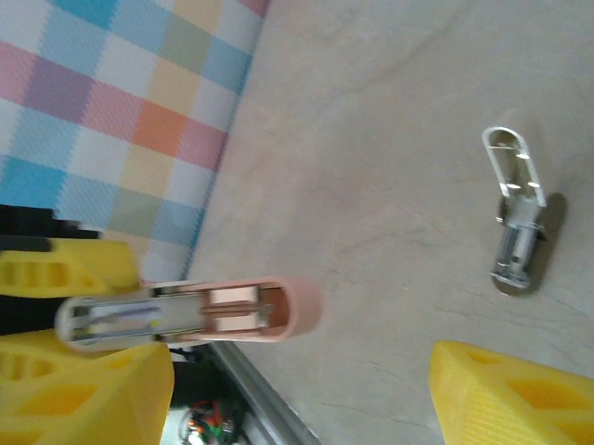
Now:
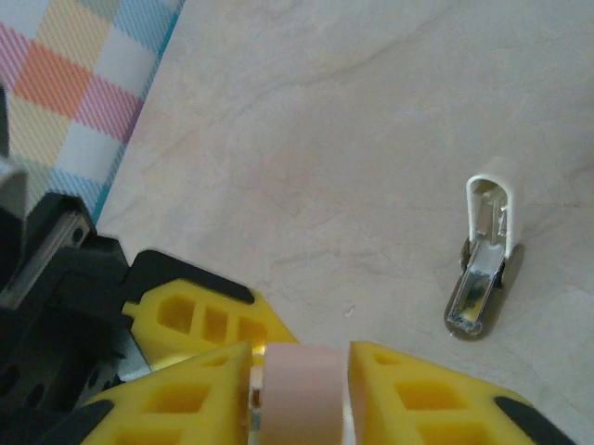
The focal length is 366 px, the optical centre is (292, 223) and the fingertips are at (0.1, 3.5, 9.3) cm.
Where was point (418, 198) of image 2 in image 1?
[462, 171]
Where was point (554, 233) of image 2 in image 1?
out of view
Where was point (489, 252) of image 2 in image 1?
[526, 205]
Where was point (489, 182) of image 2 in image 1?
[503, 132]
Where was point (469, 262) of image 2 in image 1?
[508, 218]
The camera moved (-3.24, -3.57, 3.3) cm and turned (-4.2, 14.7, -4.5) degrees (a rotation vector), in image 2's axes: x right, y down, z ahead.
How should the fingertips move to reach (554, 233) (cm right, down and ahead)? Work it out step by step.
In image 1: out of view, so can't triangulate
Depth ≈ 20.9 cm
Right of the camera ≈ 15.2 cm
Down from the camera ≈ 0.5 cm
Offset = (right, down, depth) − fingertips = (15.2, 0.5, 20.9) − (0.1, 3.5, 9.3) = (15.1, -3.0, 11.6) cm
Between the fingers? no
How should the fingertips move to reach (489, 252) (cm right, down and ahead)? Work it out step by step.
In image 1: (526, 205)
Lens distortion: small
With the camera's turn undone = (526, 205) rotated by (4.2, -14.7, 4.5) degrees = (412, 194)
Shift in x = 412 − 489 = -77 px
Pixels from centre = 412 − 292 = 120 px
Depth = (focal length × move right − pixels from centre × move ahead) / shift = (366 × (-3.24) − 120 × 3.3) / (-77) = (-1185.84 − 396) / (-77) = -1581.84 / (-77) = 20.5 cm
Right of the camera = (x − centre x) × depth / focal length = (489 − 292) × 20.5 / 366 = 11.0 cm
Down from the camera = (y − centre y) × depth / focal length = (252 − 223) × 20.5 / 366 = 1.6 cm
Offset = (right, down, depth) − fingertips = (11.0, 1.6, 20.5) − (0.1, 3.5, 9.3) = (10.9, -1.9, 11.2) cm
Between the fingers? no
